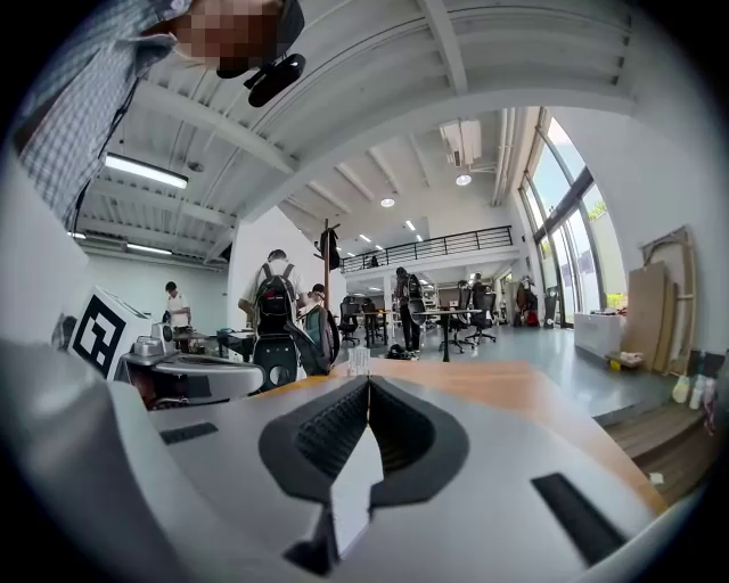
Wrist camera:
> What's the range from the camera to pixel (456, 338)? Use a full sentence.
Pixel (456, 338) sits 2.78 m from the camera.
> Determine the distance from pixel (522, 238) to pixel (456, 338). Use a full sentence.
The Euclidean distance from pixel (522, 238) to pixel (456, 338) measures 4.12 m.
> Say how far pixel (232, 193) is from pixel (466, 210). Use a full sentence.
The real-world distance between pixel (232, 193) and pixel (466, 210) is approximately 6.57 m.
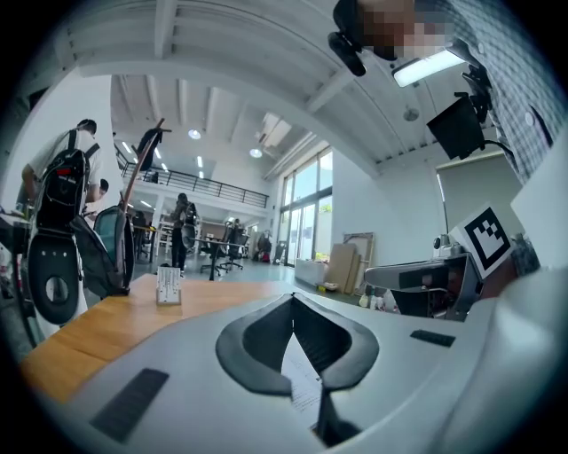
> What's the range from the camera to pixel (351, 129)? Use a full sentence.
Pixel (351, 129) sits 1.77 m from the camera.
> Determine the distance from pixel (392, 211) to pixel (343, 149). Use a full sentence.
The Euclidean distance from pixel (392, 211) to pixel (343, 149) measures 1.46 m.
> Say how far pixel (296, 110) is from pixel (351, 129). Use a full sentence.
The real-world distance between pixel (296, 110) and pixel (351, 129) is approximately 1.00 m.
